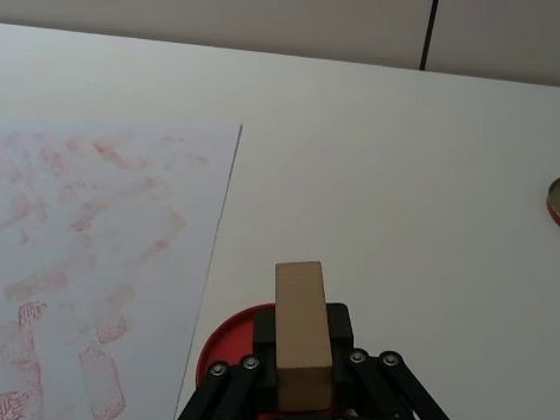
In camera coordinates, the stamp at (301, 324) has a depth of 15.2 centimetres.
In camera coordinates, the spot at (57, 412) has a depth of 17.9 centimetres.
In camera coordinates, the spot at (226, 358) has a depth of 18.9 centimetres.
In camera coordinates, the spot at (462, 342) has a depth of 20.5 centimetres.
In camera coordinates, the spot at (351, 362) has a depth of 14.3 centimetres.
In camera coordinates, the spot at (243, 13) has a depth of 42.7 centimetres.
